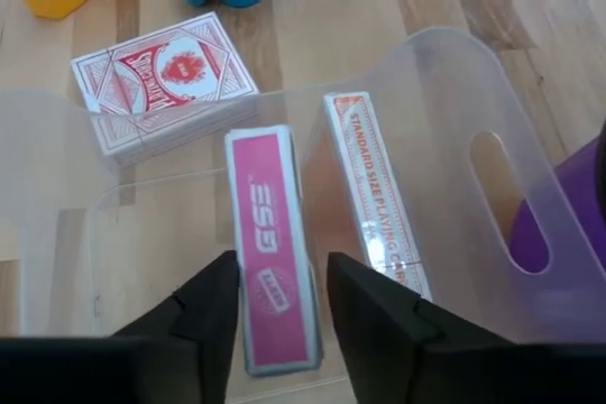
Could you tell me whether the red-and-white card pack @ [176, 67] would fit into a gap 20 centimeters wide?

yes

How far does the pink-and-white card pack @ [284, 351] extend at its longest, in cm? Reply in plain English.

Roughly 6.8 centimeters at its longest.

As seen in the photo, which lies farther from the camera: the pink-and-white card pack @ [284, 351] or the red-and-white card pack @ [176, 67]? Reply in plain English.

That's the red-and-white card pack.

